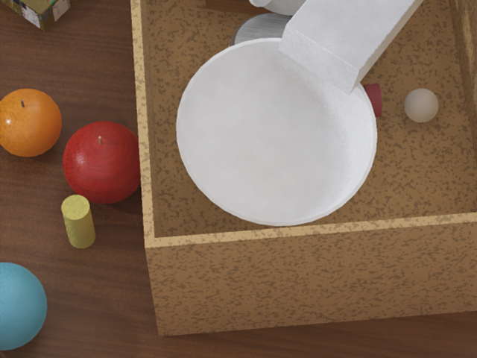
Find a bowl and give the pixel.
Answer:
[273,136]

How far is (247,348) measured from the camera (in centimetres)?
141.9

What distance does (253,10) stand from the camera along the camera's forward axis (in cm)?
157.1

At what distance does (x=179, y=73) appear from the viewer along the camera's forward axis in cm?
154.9

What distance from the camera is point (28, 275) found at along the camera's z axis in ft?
4.563

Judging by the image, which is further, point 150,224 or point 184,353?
point 184,353

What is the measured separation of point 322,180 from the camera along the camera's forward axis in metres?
1.386

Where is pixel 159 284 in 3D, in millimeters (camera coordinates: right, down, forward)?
(-63, 84, 1336)

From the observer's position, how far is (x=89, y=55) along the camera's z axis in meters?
1.564

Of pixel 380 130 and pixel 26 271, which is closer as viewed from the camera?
pixel 26 271

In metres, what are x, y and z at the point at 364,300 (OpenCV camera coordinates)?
(0.105, 0.102, 1.395)

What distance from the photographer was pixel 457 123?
151.7 cm

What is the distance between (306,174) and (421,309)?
0.153 metres

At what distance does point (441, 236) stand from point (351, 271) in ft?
0.276

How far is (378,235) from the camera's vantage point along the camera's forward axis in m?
1.289

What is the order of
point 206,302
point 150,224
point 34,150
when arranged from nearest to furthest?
1. point 150,224
2. point 206,302
3. point 34,150

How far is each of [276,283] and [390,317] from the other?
131 mm

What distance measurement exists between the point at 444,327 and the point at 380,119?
0.688 ft
